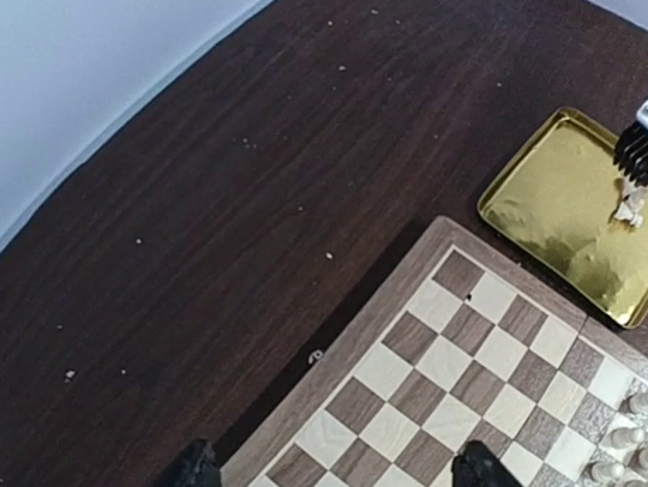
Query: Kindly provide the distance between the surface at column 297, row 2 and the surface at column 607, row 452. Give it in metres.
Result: Straight line: 0.595 metres.
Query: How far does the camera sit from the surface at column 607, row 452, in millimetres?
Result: Somewhere near 276 millimetres.
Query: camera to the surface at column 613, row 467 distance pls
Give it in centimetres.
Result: 26.9 centimetres, roughly.
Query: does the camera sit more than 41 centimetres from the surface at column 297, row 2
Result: Yep.
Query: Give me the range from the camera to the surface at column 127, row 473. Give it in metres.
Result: Maybe 0.327 metres.
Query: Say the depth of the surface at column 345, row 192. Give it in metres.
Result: Around 0.423 metres.
